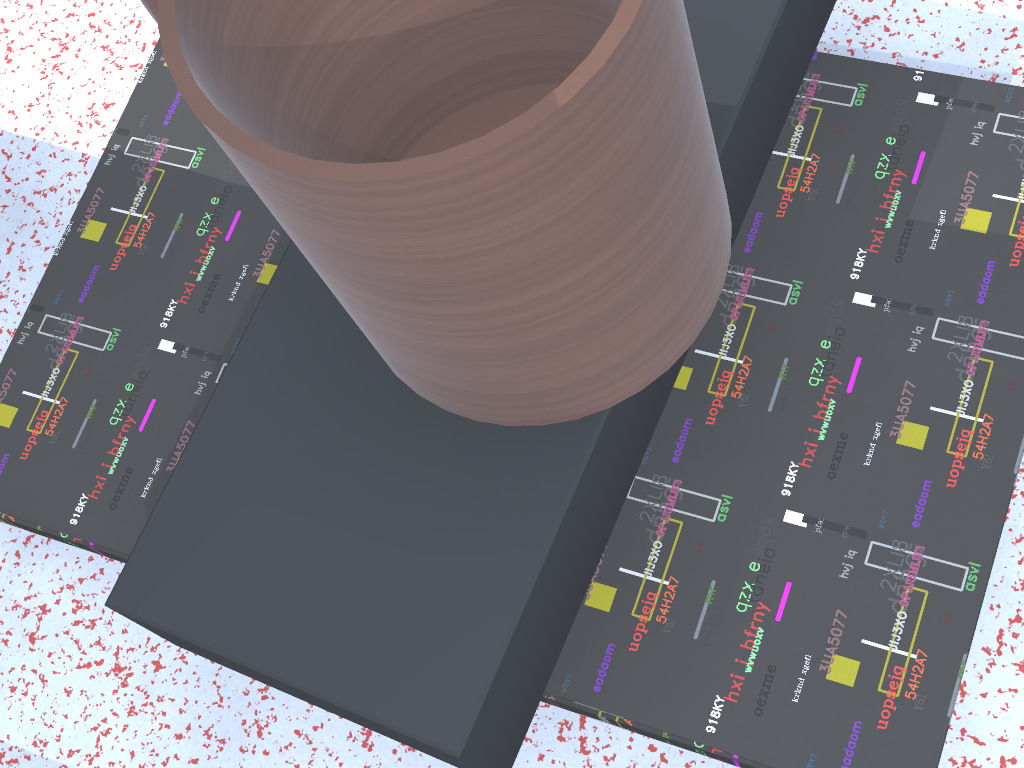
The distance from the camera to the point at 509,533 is 0.317 m.
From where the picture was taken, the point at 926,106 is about 0.374 m away.
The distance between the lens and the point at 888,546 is 0.336 m.
